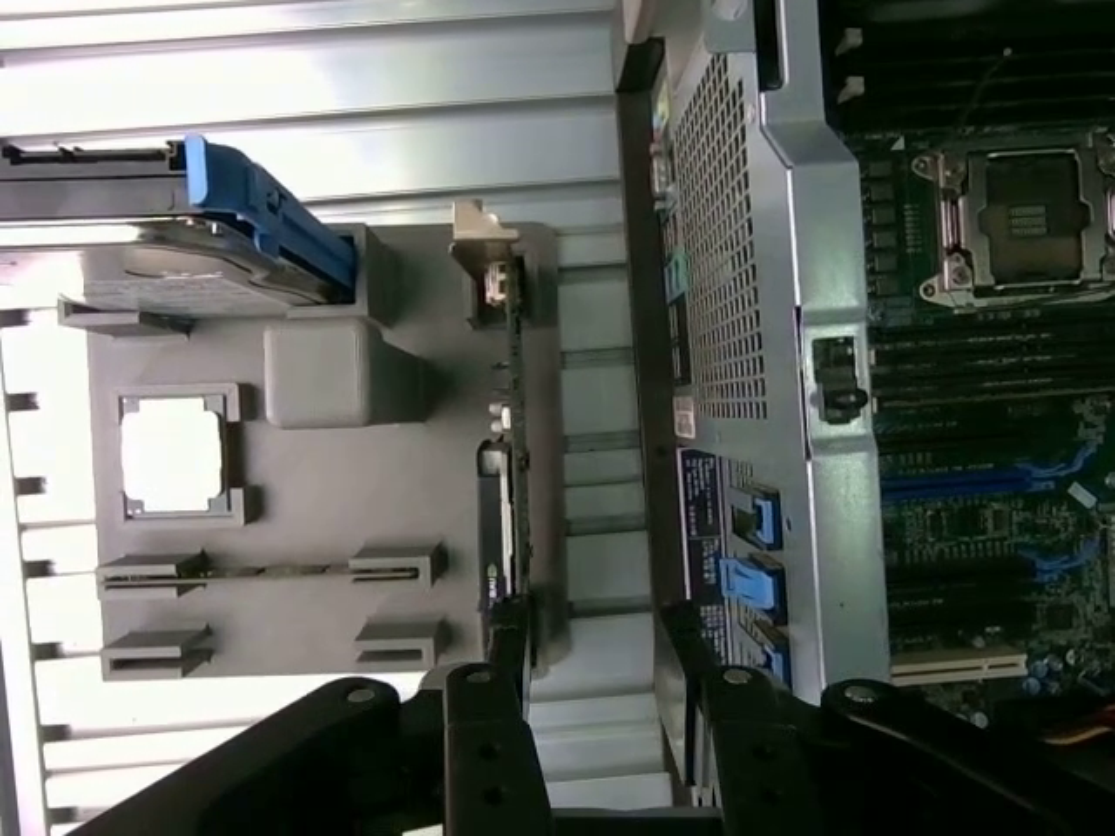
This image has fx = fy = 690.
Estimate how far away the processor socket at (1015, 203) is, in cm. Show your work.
Physical size: about 7.0 cm
Edge pixels: (1012, 144), (1022, 303)
Size in pixels = sqrt((1022 - 1012)^2 + (303 - 144)^2) = 159 px
Depth = focal length * physical size / size in pixels = 690 * 7.0 / 159 = 30.4 cm
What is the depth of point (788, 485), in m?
0.171
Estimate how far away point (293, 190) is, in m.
0.321
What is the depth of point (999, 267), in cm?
30.3
